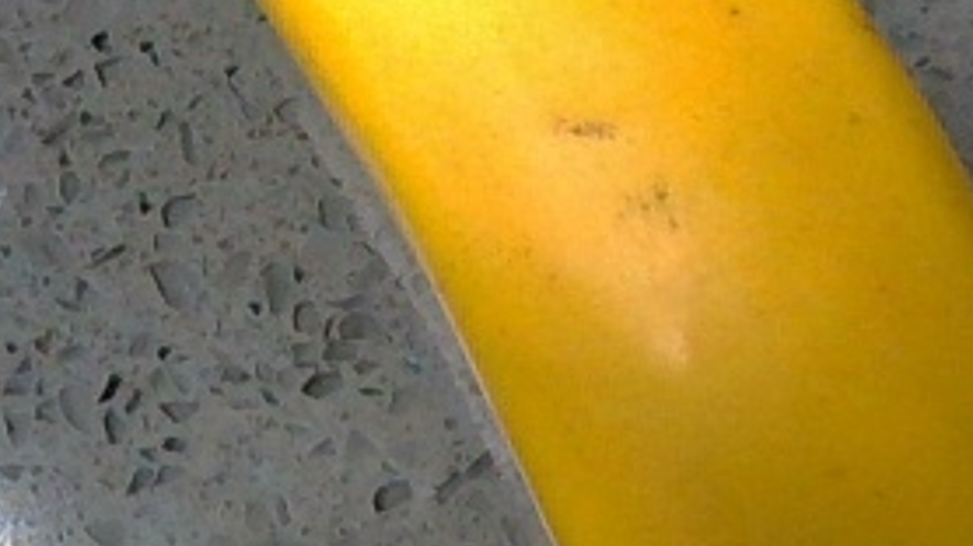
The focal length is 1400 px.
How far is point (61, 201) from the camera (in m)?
0.114
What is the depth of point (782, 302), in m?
0.081
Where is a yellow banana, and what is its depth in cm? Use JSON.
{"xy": [799, 421], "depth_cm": 7.9}
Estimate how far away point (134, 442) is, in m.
0.111
